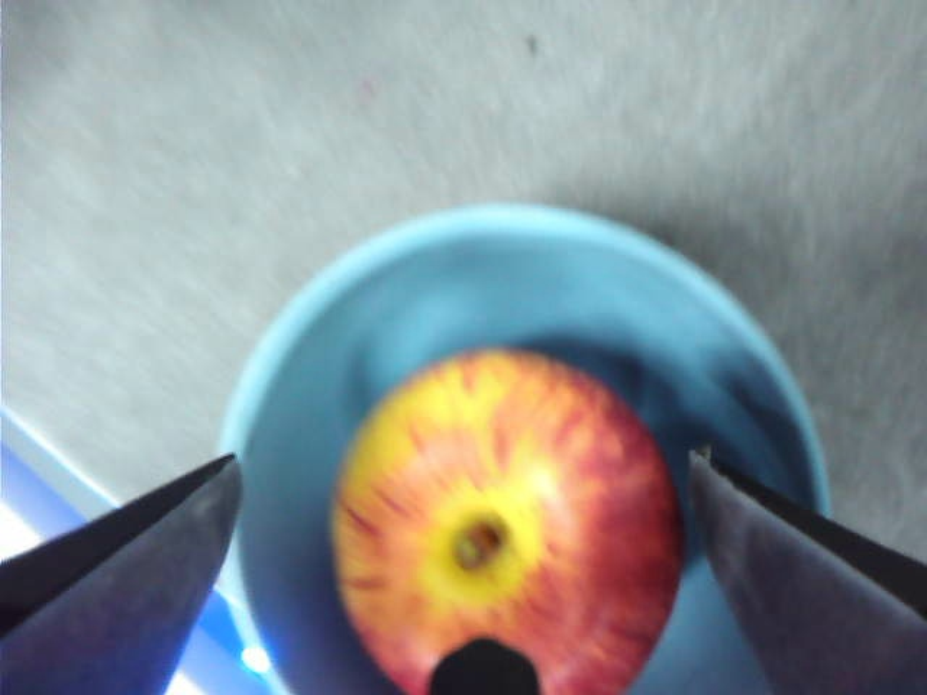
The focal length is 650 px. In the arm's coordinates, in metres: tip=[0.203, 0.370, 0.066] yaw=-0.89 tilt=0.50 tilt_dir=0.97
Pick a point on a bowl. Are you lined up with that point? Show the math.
Bowl: at (326, 340)
Going straight down, the gripper lands at: (474, 471)
Offset right in the image ≈ -0.034 m
Offset up in the image ≈ 0.028 m
Image right, in the arm's axes = (cos(yaw), sin(yaw)) = (cos(-0.89), sin(-0.89)) = (0.629, -0.777)
Image up, in the arm's axes = (-sin(yaw), cos(yaw)) = (0.777, 0.629)
Move = offset right × image right + offset up × image up = -0.034 × (0.629, -0.777) + 0.028 × (0.777, 0.629) = (0.000, 0.044) m
New position = tip + move = (0.203, 0.370) + (0.000, 0.044) = (0.203, 0.414) m
Length of the move = √(0.000² + 0.044²) = 0.044 m
Lined up (within 0.02 m)? 0.044 ≥ 0.02, so no
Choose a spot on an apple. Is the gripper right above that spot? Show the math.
Apple: at (507, 529)
Going straight down, the gripper lands at: (474, 471)
Offset right in the image ≈ 0.008 m
Offset up in the image ≈ -0.009 m
Image right, in the arm's axes = (cos(yaw), sin(yaw)) = (cos(-0.89), sin(-0.89)) = (0.629, -0.777)
Image up, in the arm's axes = (-sin(yaw), cos(yaw)) = (0.777, 0.629)
Move = offset right × image right + offset up × image up = 0.008 × (0.629, -0.777) + (-0.009) × (0.777, 0.629) = (-0.002, -0.012) m
New position = tip + move = (0.203, 0.370) + (-0.002, -0.012) = (0.201, 0.358) m
Length of the move = √((-0.002)² + (-0.012)²) = 0.012 m
Lined up (within 0.02 m)? 0.012 < 0.02, so yes
